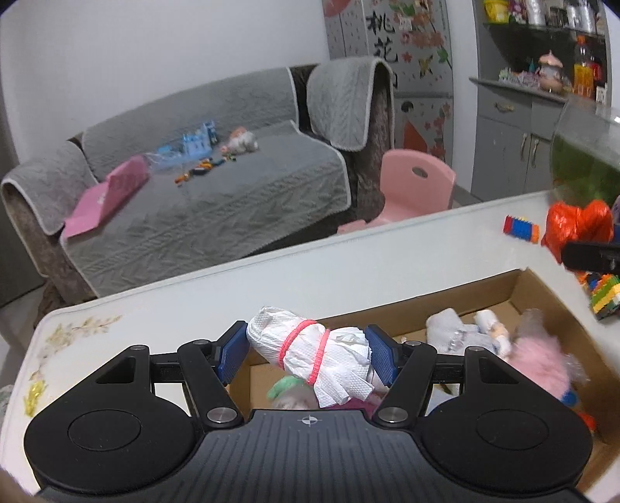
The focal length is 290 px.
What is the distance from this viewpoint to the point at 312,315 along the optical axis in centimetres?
31.8

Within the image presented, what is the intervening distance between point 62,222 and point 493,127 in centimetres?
188.3

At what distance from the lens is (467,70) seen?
0.995m

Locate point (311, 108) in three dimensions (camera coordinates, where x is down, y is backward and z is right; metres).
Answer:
(-0.727, -1.215, 0.010)

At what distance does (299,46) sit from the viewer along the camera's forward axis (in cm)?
126.2

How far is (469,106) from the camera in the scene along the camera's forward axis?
3.607 ft

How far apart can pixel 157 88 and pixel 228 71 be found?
1.252 ft

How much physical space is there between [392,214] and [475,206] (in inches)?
16.43

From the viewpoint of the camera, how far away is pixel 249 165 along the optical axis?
40.41 inches

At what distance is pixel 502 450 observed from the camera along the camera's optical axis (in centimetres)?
4.1

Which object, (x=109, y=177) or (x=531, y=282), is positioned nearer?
(x=531, y=282)

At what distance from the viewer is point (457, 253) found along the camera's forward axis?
37.0 cm

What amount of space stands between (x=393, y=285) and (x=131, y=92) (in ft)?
5.226

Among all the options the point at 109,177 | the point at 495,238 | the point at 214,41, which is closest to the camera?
the point at 495,238

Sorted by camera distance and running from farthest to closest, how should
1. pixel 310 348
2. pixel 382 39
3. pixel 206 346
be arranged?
pixel 382 39
pixel 310 348
pixel 206 346

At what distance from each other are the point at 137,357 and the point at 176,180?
106.8 centimetres

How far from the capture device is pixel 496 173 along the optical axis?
1102 mm

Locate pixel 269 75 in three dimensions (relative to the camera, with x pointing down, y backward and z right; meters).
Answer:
(-0.955, -1.232, -0.203)

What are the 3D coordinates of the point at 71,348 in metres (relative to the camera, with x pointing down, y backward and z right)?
(0.118, -0.300, -0.338)

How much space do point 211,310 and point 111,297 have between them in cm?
19.3

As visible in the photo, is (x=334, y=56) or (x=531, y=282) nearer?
(x=531, y=282)

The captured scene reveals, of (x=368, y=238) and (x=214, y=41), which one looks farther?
(x=214, y=41)

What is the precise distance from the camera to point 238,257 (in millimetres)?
1084
